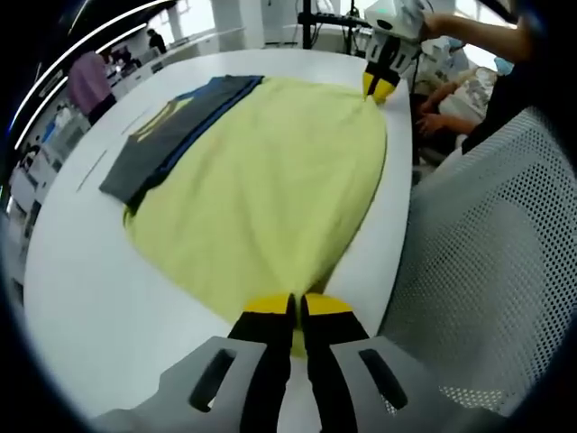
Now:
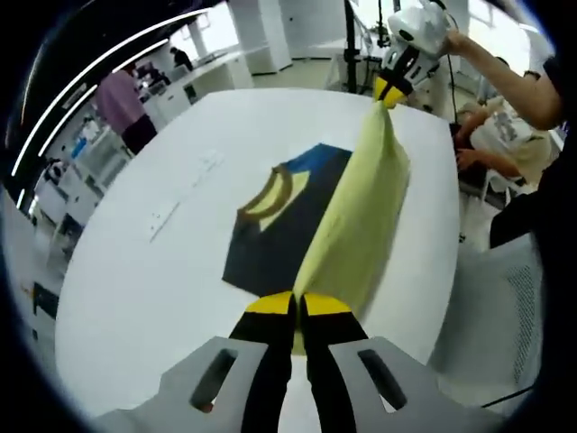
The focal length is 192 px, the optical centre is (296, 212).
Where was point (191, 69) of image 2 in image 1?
[164, 51]
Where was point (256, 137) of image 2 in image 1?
[187, 85]
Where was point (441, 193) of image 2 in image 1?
[384, 111]
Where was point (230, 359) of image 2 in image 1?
on the gripper
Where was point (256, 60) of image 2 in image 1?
[228, 41]
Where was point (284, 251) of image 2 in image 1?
[162, 167]
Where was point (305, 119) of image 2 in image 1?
[239, 66]
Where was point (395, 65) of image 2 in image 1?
moved
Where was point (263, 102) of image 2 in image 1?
[208, 61]
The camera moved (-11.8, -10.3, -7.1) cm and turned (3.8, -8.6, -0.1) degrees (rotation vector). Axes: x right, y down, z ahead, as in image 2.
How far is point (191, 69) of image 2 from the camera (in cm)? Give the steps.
In image 1: (164, 51)
Lens distortion: too large to triangulate
Depth ≈ 272.9 cm
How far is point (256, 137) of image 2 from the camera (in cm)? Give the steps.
In image 1: (187, 85)
Lens distortion: too large to triangulate
Depth ≈ 49.2 cm
